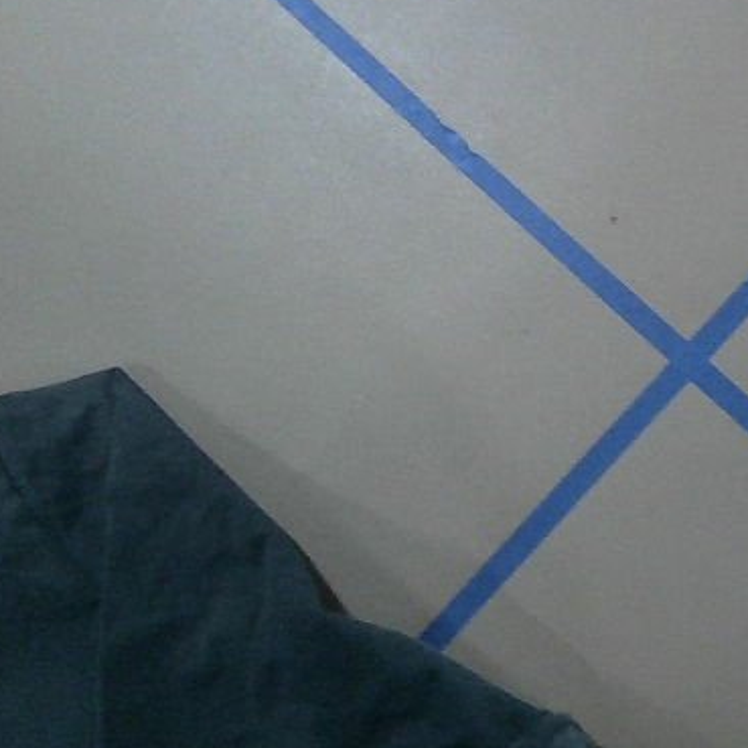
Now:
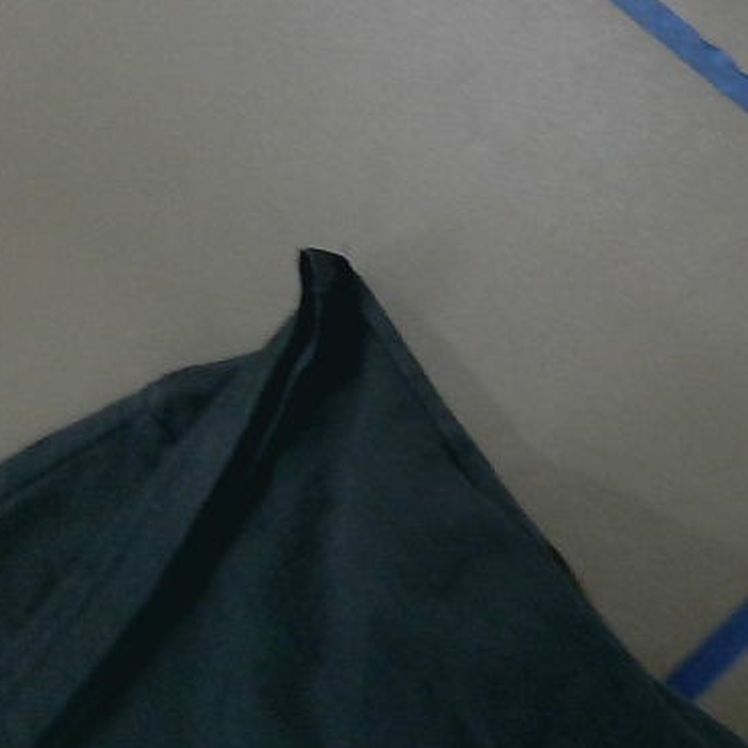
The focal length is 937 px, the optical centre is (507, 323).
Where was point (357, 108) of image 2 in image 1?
[155, 168]
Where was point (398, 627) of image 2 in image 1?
[196, 608]
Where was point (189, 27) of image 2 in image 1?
out of view
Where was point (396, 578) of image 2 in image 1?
[194, 569]
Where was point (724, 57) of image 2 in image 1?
[458, 138]
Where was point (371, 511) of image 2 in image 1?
[173, 515]
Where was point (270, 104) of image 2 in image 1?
[76, 161]
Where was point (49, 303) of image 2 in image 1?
out of view
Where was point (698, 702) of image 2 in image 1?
[436, 649]
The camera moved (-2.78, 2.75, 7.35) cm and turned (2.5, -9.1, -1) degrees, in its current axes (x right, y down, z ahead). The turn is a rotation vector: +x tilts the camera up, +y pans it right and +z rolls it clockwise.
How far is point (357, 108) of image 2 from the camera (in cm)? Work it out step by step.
Match in image 1: (155, 168)
Lens distortion: small
Corrected for the turn = (155, 168) rotated by (-2.5, 9.1, 1) degrees = (320, 211)
Disparity in y = 211 - 108 = 103 px
Pixels from centre = 211 - 323 = -112 px
Depth = (focal length * move down - pixels from centre * move ahead) / disparity = (937 * 2.75 - (-112) * 7.35) / 103 = (2576.75 - (-823.2)) / 103 = 3399.95 / 103 = 33.0 cm
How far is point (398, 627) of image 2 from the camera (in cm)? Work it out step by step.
Match in image 1: (196, 608)
Lens distortion: small
Corrected for the turn = (196, 608) rotated by (-2.5, 9.1, 1) degrees = (346, 637)
Disparity in x = 346 - 398 = -52 px
Pixels from centre = 346 - 507 = -161 px
Depth = (focal length * move right - pixels from centre * move ahead) / disparity = (937 * (-2.78) - (-161) * 7.35) / (-52) = (-2604.86 - (-1183.35)) / (-52) = -1421.51 / (-52) = 27.3 cm
